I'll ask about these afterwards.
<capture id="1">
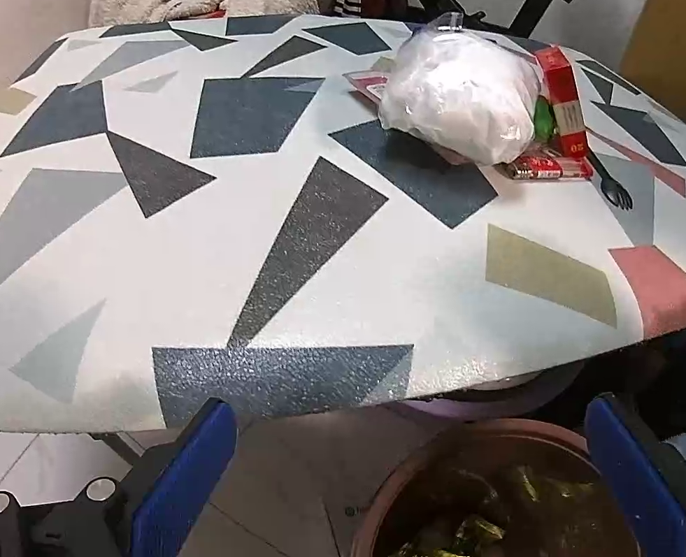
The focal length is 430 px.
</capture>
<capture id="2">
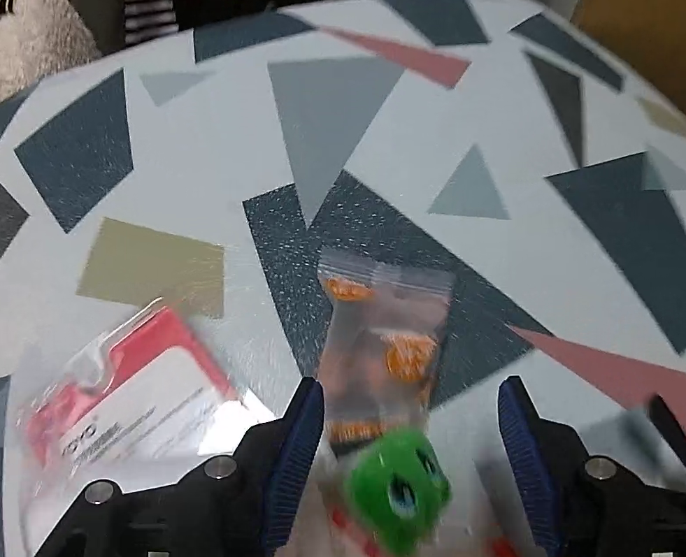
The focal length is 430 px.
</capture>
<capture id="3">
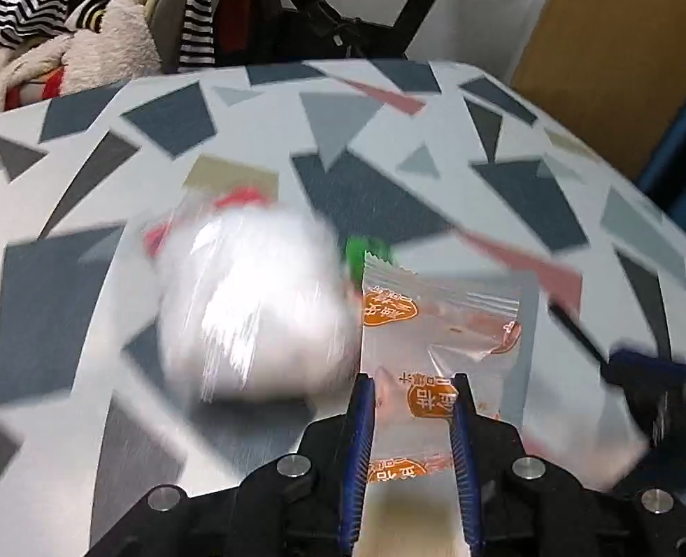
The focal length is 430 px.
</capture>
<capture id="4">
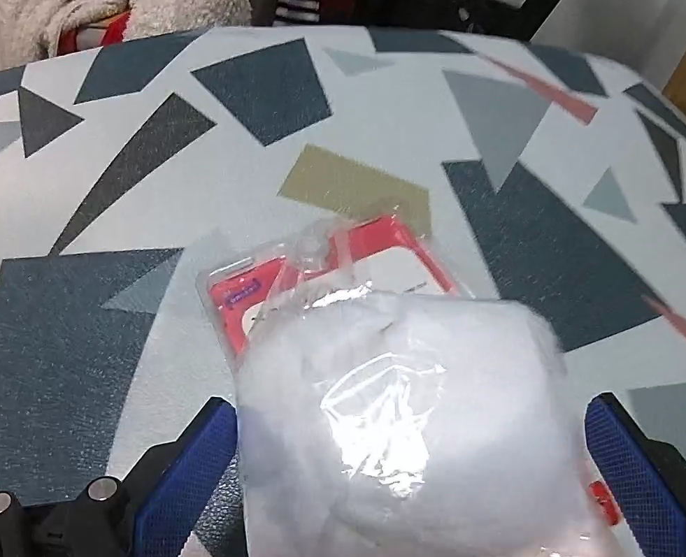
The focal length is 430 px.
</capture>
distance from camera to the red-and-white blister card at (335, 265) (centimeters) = 19
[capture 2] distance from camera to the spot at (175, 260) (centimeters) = 21
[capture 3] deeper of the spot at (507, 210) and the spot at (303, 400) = spot at (507, 210)
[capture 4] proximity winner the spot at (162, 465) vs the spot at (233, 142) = spot at (162, 465)
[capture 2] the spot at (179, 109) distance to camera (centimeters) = 27
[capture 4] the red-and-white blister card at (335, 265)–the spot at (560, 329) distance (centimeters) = 12
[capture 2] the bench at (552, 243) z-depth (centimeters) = 22
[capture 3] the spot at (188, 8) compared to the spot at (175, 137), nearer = spot at (175, 137)
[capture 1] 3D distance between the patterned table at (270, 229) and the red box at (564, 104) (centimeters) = 25
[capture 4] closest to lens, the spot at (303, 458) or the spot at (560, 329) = spot at (303, 458)
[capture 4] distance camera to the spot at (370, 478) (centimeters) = 10
